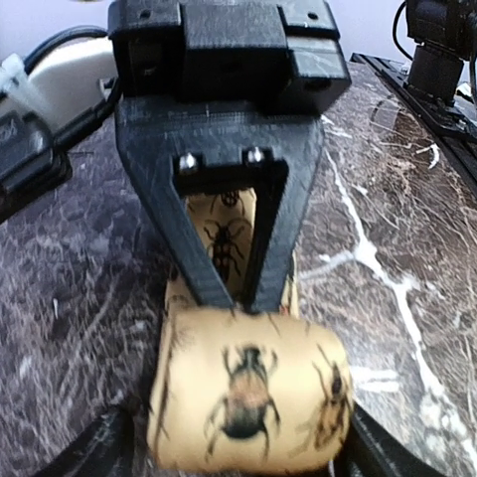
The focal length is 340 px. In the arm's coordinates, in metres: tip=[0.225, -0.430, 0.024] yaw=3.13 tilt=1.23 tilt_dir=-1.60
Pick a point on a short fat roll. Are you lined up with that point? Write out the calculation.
Short fat roll: pixel (246, 397)
Where the gripper would land if it went straight down: (232, 420)
Error right in the picture ≈ 0.001 m
Error up in the picture ≈ -0.004 m
Picture right, in the arm's axes = (cos(yaw), sin(yaw)) = (cos(3.13), sin(3.13)) = (-1.000, 0.012)
Picture up, in the arm's axes = (-sin(yaw), cos(yaw)) = (-0.012, -1.000)
Move = error right * picture right + error up * picture up = 0.001 * (-1.000, 0.012) + (-0.004) * (-0.012, -1.000) = (-0.001, 0.004) m
Target = tip + move = (0.225, -0.430) + (-0.001, 0.004) = (0.224, -0.426) m
Distance to move = sqrt((-0.001)^2 + 0.004^2) = 0.004 m
Lined up (within 0.02 m)? 0.004 < 0.02, so yes
